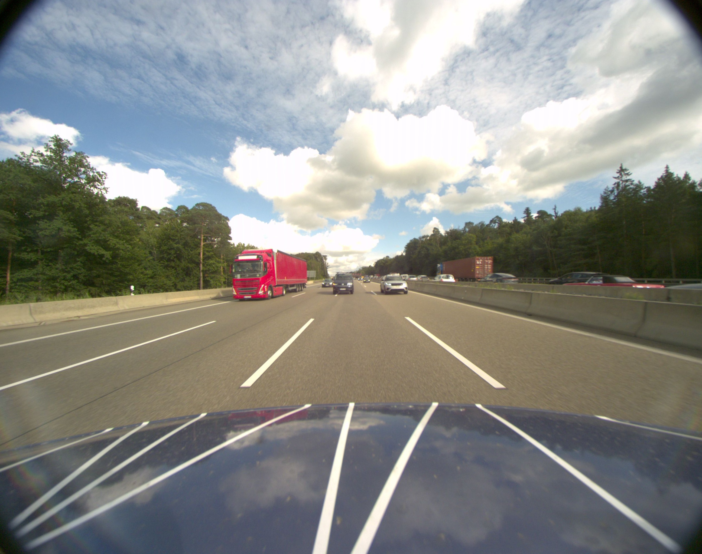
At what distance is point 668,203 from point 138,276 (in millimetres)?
84861

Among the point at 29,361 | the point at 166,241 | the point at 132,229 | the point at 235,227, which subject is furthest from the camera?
the point at 235,227

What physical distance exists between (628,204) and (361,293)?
54419 millimetres

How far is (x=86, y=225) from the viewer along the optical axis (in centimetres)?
3152

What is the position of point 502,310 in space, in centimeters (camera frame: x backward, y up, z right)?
(-1044, -130, 635)

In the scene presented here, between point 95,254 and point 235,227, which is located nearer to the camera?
point 95,254

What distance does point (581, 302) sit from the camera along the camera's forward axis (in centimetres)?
701

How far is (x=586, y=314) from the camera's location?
683 cm

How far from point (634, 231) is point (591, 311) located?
184ft

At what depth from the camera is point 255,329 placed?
27.0 feet

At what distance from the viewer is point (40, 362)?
538cm

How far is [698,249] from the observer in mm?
41096

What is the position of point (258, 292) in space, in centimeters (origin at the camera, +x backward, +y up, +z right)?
(-1797, -93, -684)

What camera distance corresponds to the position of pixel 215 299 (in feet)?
70.3

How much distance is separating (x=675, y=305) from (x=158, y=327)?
15.2 m

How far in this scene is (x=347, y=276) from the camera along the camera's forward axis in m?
24.2

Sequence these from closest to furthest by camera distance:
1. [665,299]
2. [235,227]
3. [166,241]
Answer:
[665,299] < [166,241] < [235,227]

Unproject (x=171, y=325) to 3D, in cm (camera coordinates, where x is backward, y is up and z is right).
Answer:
(-948, -177, -698)

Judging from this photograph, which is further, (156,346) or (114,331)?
(114,331)

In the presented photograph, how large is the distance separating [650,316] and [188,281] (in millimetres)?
64506

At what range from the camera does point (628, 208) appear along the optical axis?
46.8 meters

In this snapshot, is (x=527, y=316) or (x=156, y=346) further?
(x=527, y=316)

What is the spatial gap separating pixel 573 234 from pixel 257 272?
65875mm
